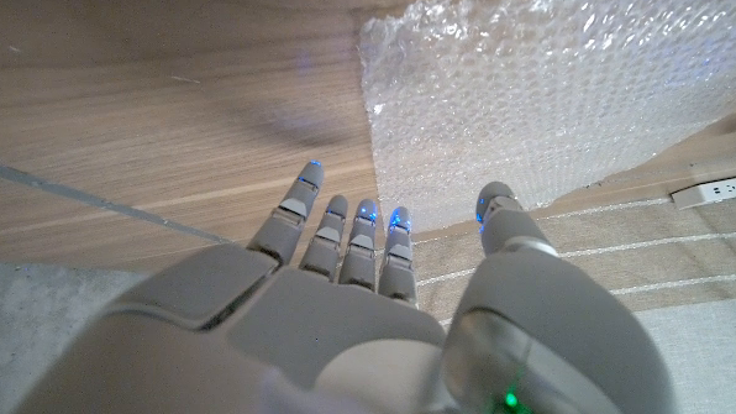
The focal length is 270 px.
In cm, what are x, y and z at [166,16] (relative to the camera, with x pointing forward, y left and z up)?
(12.4, 8.4, 7.3)

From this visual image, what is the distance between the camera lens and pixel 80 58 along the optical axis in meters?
0.136

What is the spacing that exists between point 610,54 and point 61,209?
0.458 metres

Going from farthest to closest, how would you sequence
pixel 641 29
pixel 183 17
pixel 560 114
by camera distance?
pixel 560 114 > pixel 641 29 > pixel 183 17

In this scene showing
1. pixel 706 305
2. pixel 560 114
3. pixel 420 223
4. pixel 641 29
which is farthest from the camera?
pixel 706 305

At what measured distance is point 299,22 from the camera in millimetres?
135

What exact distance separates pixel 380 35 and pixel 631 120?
30.0cm

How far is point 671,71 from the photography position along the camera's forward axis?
0.209 meters

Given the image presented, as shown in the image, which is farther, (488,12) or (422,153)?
(422,153)

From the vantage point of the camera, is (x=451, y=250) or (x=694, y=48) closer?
(x=694, y=48)

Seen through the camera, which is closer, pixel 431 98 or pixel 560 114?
pixel 431 98

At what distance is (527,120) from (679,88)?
0.448 ft

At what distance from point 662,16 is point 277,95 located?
0.771 feet

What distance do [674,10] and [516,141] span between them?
0.135m

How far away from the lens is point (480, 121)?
0.234m

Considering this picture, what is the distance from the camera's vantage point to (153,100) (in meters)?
0.164

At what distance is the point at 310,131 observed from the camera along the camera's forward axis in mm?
213

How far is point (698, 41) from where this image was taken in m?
0.184

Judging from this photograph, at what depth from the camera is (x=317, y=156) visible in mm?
248

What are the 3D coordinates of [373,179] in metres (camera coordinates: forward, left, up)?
(0.317, -0.008, 0.028)

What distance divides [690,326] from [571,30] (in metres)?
0.995

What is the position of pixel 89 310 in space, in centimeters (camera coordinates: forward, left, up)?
(45.9, 44.4, -15.5)

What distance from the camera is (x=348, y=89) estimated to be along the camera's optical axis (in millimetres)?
179
